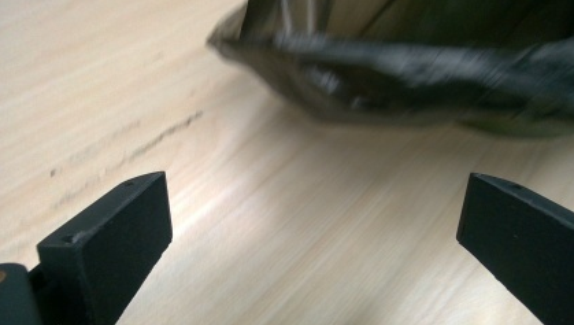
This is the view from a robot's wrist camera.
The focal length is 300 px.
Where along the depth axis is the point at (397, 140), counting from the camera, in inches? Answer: Looks like 7.6 inches.
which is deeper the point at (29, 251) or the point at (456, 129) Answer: It would be the point at (456, 129).
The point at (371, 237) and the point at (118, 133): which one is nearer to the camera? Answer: The point at (371, 237) is nearer the lens.
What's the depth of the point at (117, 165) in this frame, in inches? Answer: Estimated at 7.3 inches.
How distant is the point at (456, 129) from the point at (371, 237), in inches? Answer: I'd say 3.9 inches.
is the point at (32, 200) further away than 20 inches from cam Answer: Nope
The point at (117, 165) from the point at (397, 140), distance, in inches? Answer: Estimated: 7.0 inches.
